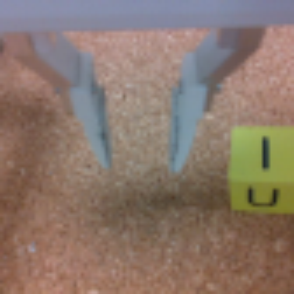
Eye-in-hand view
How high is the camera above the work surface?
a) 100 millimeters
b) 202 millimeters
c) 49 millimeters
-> b
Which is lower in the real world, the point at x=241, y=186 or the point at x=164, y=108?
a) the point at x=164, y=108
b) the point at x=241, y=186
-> a
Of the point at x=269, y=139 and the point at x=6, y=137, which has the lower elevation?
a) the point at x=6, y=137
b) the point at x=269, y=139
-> a
